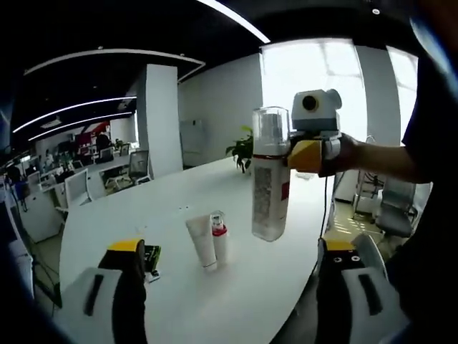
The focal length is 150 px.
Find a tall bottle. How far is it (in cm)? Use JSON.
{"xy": [270, 121], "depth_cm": 11.3}
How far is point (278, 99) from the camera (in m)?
2.280
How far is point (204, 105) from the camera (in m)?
3.232
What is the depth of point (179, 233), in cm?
51.1
